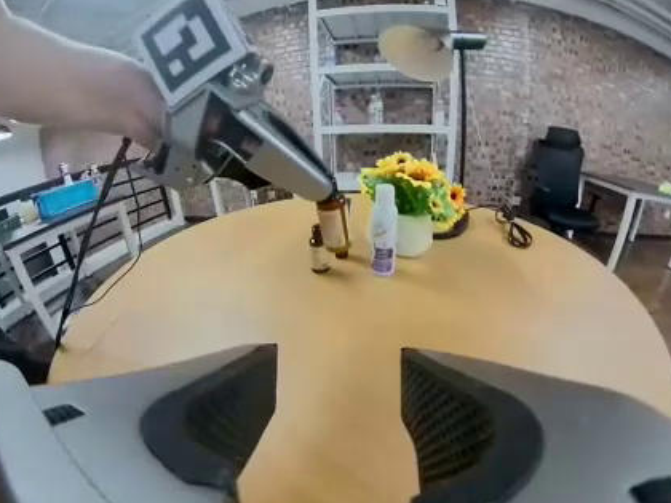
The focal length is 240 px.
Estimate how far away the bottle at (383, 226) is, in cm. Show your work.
True size: about 14.0 cm
Edges: (380, 275), (386, 184)
Size in the image = sqrt((386 - 380)^2 + (275 - 184)^2) = 91 px
Distance from the camera = focal length * true size / size in the image = 240 * 14.0 / 91 = 36.9 cm
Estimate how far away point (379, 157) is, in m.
2.302
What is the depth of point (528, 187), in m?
2.088
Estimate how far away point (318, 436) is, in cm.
15.6
